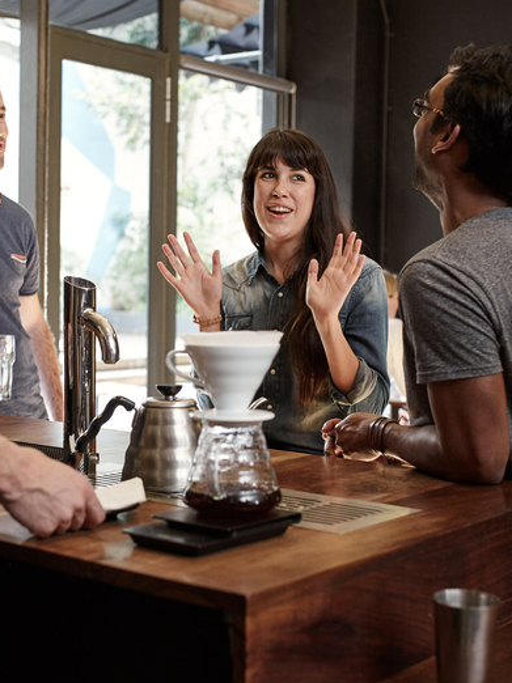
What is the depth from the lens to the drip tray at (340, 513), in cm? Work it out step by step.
Edge pixels: (281, 490), (417, 511)
Real size across the view ≈ 19.0 cm
Size in pixels = √((417 − 281)² + (511 − 490)²) = 138 px
Focal length ≈ 1060 px
Depth = focal length × real size / size in pixels = 1060 × 19.0 / 138 = 145.9 cm
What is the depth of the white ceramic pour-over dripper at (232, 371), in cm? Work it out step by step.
Edge pixels: (166, 358), (274, 358)
Real size across the view ≈ 13.3 cm
Size in pixels = 274 − 166 = 108 px
Depth = focal length × real size / size in pixels = 1060 × 13.3 / 108 = 130.5 cm
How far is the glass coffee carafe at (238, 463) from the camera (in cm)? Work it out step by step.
Edge pixels: (232, 412), (232, 517)
Real size across the view ≈ 12.9 cm
Size in pixels = 517 − 412 = 105 px
Depth = focal length × real size / size in pixels = 1060 × 12.9 / 105 = 130.2 cm
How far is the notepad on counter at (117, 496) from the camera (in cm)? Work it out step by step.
Edge pixels: (99, 502), (144, 490)
Real size across the view ≈ 6.2 cm
Size in pixels = √((144 − 99)² + (502 − 490)²) = 47 px
Depth = focal length × real size / size in pixels = 1060 × 6.2 / 47 = 139.8 cm
